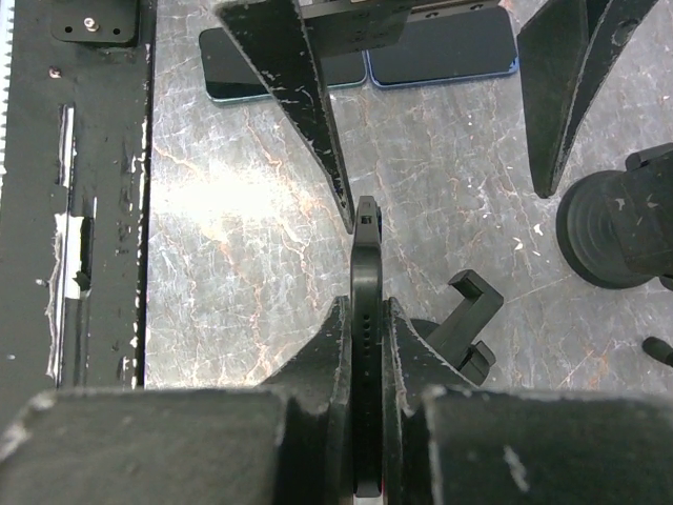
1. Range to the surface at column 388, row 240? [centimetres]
40.8 cm
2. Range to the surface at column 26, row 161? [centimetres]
40.9 cm
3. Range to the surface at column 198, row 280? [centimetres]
40.2 cm
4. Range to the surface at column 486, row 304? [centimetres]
20.6 cm
